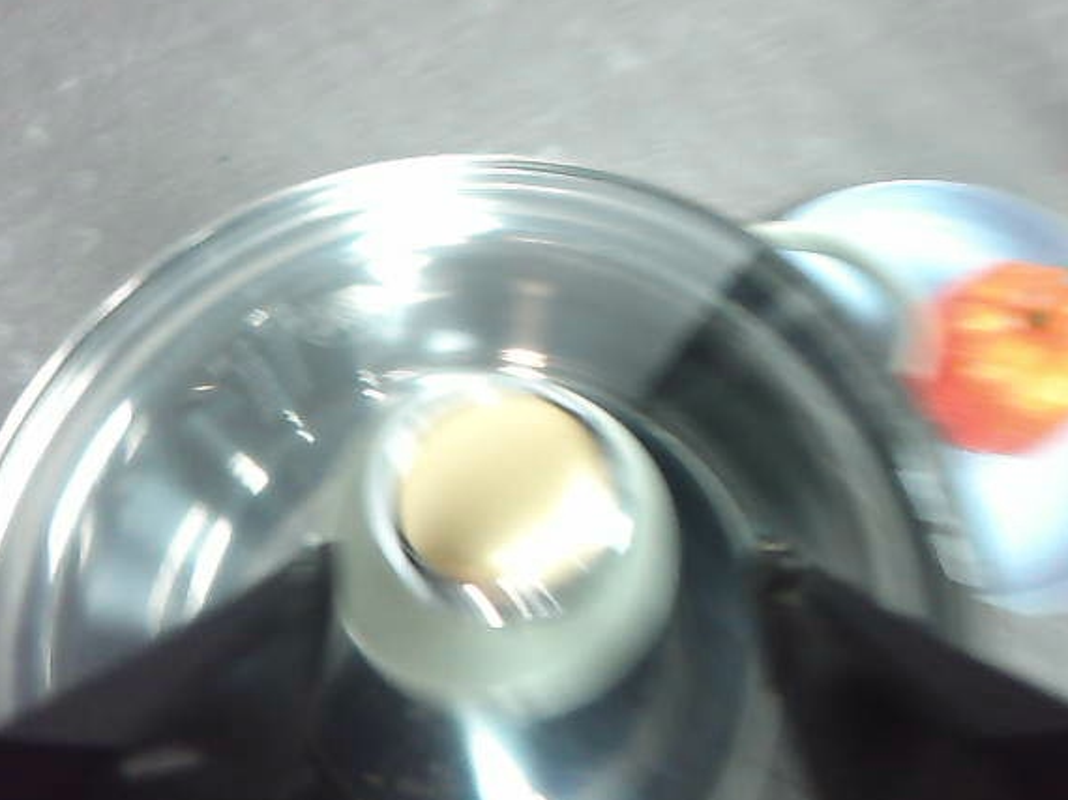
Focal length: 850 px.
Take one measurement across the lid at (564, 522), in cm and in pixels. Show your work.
Real span ≈ 23.7 cm
Opposite edges: (30, 388), (949, 619)
Apparent span = √((949 - 30)² + (619 - 388)²) = 948 px
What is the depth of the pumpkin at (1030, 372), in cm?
33.7
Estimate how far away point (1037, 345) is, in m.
0.336
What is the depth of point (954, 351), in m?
0.344
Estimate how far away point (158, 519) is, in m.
0.236
